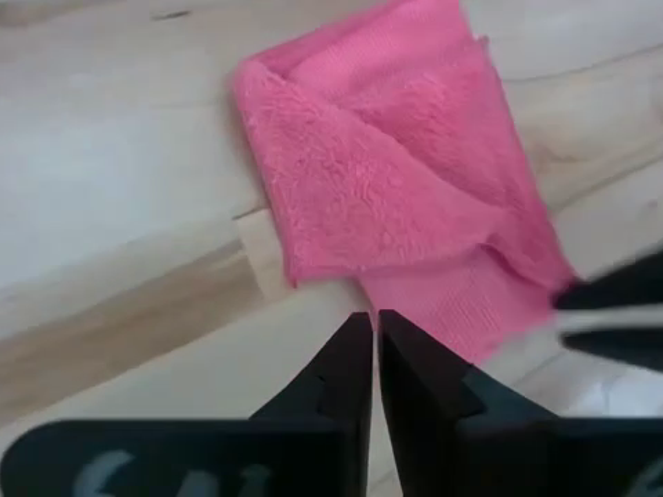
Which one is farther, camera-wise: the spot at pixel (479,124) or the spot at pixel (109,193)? The spot at pixel (479,124)
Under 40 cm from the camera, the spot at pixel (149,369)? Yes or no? Yes
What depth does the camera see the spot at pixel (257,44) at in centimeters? Around 18.3 cm
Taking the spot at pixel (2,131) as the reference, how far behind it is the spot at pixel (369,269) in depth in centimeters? Around 4.2 cm
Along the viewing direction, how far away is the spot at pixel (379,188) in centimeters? Around 18.4 cm
